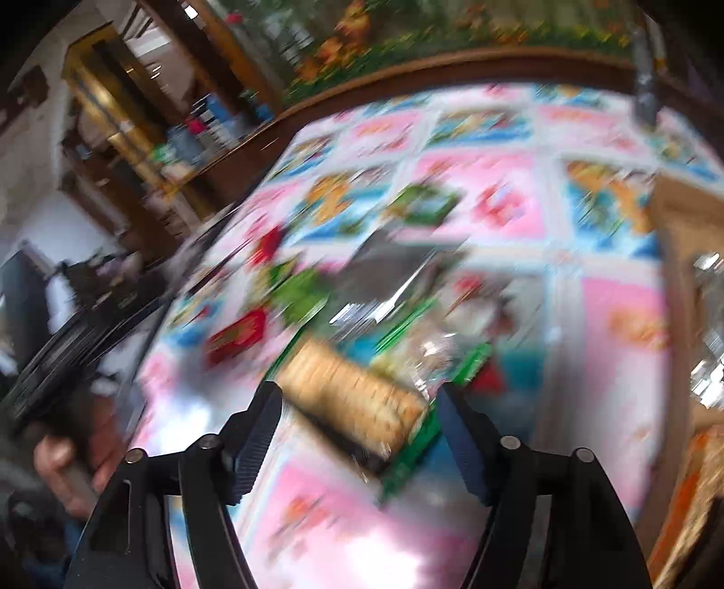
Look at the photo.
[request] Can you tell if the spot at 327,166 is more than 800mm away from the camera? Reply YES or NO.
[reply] NO
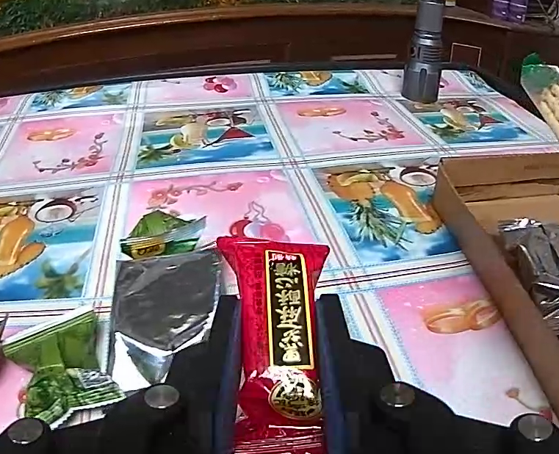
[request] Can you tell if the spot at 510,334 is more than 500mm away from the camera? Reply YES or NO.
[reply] NO
